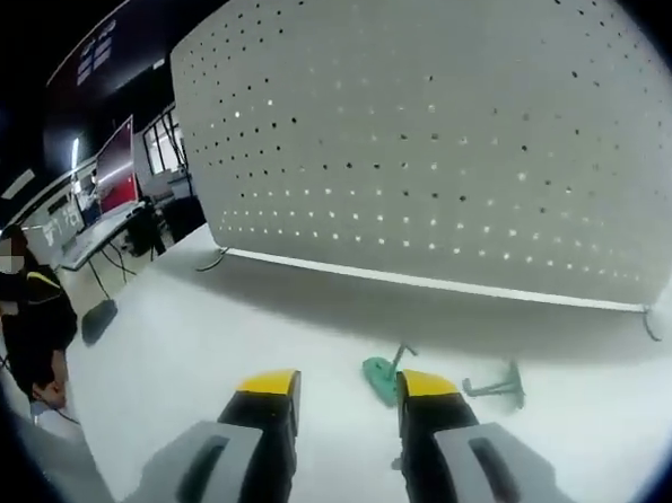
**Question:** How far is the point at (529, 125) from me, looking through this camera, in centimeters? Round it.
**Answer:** 12 centimeters.

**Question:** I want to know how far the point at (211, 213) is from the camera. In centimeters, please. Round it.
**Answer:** Somewhere near 34 centimeters.

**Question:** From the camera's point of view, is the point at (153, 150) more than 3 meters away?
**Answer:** yes

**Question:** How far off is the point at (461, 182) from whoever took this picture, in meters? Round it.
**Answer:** About 0.17 meters.

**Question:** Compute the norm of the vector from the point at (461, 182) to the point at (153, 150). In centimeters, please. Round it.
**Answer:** About 578 centimeters apart.

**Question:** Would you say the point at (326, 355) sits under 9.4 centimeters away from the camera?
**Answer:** no

